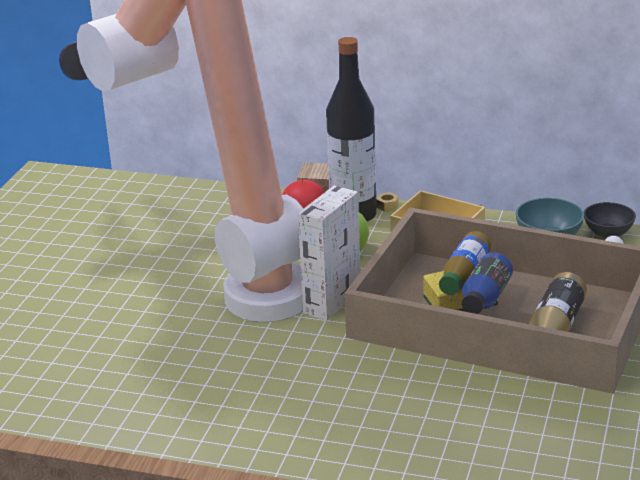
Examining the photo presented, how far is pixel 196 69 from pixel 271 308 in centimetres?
83.9

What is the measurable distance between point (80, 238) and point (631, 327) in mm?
893

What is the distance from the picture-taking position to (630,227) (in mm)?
2161

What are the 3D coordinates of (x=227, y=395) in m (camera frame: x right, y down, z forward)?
(-0.123, 0.207, 1.860)

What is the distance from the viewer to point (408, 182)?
2684 millimetres

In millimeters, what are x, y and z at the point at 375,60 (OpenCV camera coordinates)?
(103, -332, 2576)

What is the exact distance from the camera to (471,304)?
1.899 metres

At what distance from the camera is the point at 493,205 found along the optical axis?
2.656 metres

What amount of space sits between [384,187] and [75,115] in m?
1.739

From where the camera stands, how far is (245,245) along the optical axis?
195.1 centimetres

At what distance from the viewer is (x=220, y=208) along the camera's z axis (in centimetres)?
231.1

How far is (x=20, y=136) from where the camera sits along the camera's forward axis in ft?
13.387

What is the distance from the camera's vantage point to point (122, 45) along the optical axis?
74.52 inches

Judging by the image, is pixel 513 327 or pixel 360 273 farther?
pixel 360 273

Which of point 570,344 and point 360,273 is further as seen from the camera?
point 360,273

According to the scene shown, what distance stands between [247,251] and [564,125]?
0.827 meters

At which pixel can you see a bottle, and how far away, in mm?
(352, 132), 2165 mm

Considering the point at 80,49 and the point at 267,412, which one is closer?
the point at 267,412
